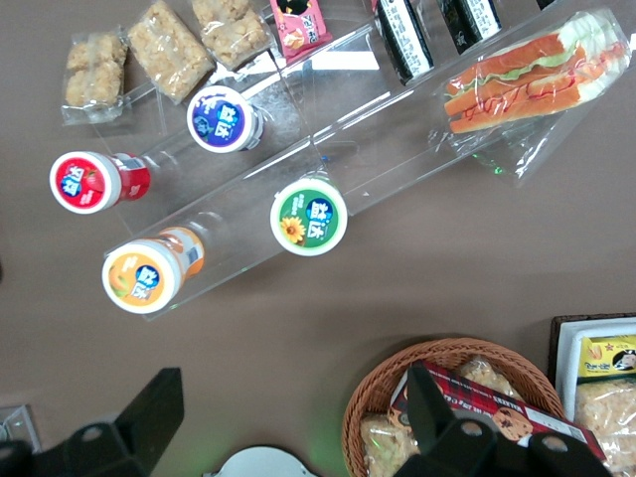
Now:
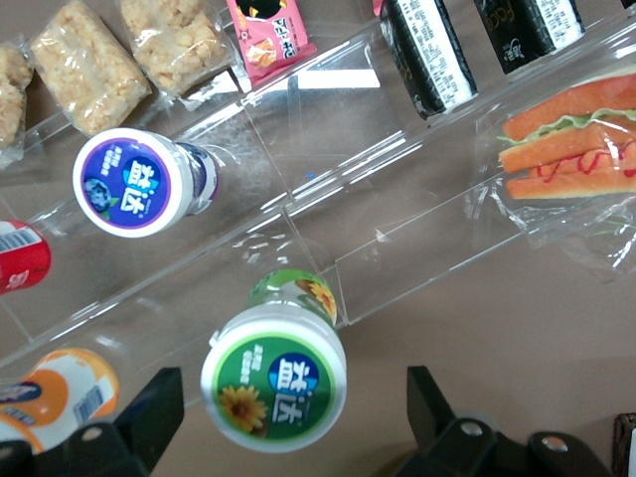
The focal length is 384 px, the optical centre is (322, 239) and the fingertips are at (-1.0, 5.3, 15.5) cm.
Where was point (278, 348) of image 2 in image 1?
[311, 195]
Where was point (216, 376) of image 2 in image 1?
[279, 211]
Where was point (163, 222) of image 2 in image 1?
[238, 144]
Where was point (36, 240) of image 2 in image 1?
[143, 166]
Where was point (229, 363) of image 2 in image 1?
[285, 204]
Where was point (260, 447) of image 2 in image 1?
[301, 252]
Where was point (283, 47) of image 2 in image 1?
[309, 35]
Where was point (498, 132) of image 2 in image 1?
[444, 91]
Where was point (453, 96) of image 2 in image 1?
[418, 68]
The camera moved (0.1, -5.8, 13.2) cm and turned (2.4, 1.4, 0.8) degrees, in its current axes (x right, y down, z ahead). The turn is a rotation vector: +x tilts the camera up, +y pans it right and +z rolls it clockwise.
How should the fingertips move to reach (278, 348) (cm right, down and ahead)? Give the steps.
Match in image 1: (311, 195)
Lens distortion: small
Corrected for the turn = (311, 195) rotated by (-2.4, -1.4, -0.8) degrees = (301, 211)
Disparity in y = 211 − 348 = -137 px
Pixels from centre = 211 − 239 = -28 px
Depth = (focal length × move down − pixels from centre × move ahead) / disparity = (384 × (-5.8) − (-28) × 13.2) / (-137) = (-2227.2 − (-369.6)) / (-137) = -1857.6 / (-137) = 13.6 cm
Right of the camera = (x − centre x) × depth / focal length = (278 − 322) × 13.6 / 384 = -1.6 cm
Down from the camera = (y − centre y) × depth / focal length = (348 − 239) × 13.6 / 384 = 3.9 cm
Offset = (right, down, depth) − fingertips = (-1.6, 3.9, 13.6) − (-1.0, 5.3, 15.5) = (-0.6, -1.4, -1.9) cm
Would the fingertips close on that exact spot? maybe
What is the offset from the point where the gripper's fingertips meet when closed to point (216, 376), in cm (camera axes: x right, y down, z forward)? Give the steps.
Match in image 1: (279, 211)
Lens distortion: small
Corrected for the turn = (279, 211) rotated by (-2.4, -1.4, -0.8) degrees = (269, 228)
Disparity in y = 228 − 376 = -148 px
Pixels from centre = 228 − 239 = -11 px
Depth = (focal length × move down − pixels from centre × move ahead) / disparity = (384 × (-5.8) − (-11) × 13.2) / (-148) = (-2227.2 − (-145.2)) / (-148) = -2082 / (-148) = 14.1 cm
Right of the camera = (x − centre x) × depth / focal length = (216 − 322) × 14.1 / 384 = -3.9 cm
Down from the camera = (y − centre y) × depth / focal length = (376 − 239) × 14.1 / 384 = 5.0 cm
Offset = (right, down, depth) − fingertips = (-3.9, 5.0, 14.1) − (-1.0, 5.3, 15.5) = (-2.9, -0.3, -1.4) cm
Would the fingertips close on that exact spot? maybe
